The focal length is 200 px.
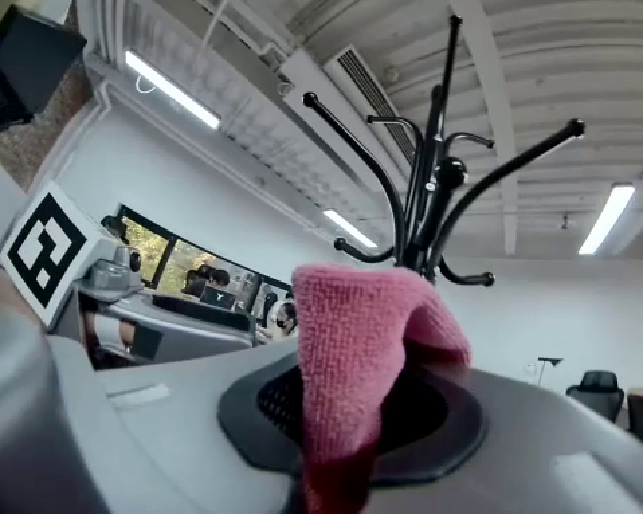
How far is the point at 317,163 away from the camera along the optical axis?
2.689m

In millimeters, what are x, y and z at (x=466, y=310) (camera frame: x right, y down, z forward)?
(2118, 861, 2536)

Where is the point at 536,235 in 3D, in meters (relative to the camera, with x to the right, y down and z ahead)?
(3.111, -0.234, 1.977)

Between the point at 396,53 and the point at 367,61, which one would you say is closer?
the point at 396,53

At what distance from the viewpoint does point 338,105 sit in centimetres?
132.6

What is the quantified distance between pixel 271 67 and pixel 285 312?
2.270m

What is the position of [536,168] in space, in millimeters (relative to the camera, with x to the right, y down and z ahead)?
(2064, -828, 1192)

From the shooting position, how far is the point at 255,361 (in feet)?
0.270

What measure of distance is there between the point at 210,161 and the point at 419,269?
3082mm

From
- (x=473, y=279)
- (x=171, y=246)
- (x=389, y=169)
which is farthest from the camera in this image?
(x=171, y=246)

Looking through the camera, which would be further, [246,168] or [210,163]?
[246,168]

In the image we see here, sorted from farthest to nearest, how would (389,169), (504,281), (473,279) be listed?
1. (504,281)
2. (389,169)
3. (473,279)

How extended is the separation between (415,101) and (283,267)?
344.3 centimetres

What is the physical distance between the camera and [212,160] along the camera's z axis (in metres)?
2.436

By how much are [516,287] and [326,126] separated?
3.165 metres

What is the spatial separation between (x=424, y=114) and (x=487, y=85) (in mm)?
677

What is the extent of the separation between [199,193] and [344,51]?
287.6 centimetres

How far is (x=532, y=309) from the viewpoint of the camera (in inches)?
71.37

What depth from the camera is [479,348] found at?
2.208 metres

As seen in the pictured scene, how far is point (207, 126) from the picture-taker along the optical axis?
7.753ft

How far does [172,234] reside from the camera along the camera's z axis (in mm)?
2820

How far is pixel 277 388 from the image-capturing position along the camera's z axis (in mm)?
72

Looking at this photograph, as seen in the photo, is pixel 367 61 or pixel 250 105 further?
pixel 250 105
